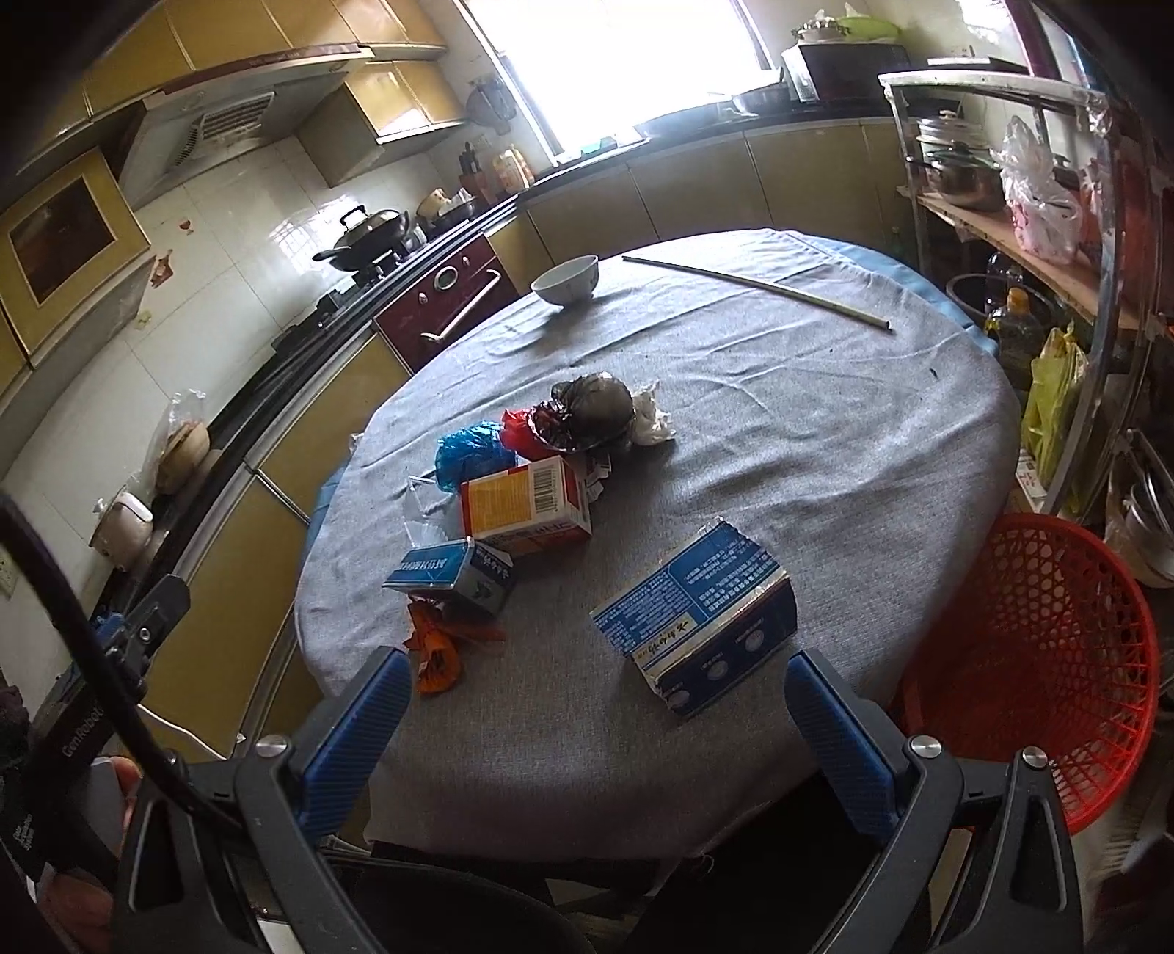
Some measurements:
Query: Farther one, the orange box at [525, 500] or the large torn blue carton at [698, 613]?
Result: I'd go with the orange box.
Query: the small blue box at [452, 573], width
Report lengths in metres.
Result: Best guess: 0.043 metres.
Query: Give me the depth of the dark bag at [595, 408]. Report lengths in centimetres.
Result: 31.3 centimetres.
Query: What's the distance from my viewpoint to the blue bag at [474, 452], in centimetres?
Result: I'd estimate 34.9 centimetres.
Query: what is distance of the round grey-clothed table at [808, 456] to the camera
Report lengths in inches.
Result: 11.6 inches, roughly.
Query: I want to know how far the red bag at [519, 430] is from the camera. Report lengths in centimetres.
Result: Maybe 34.3 centimetres.
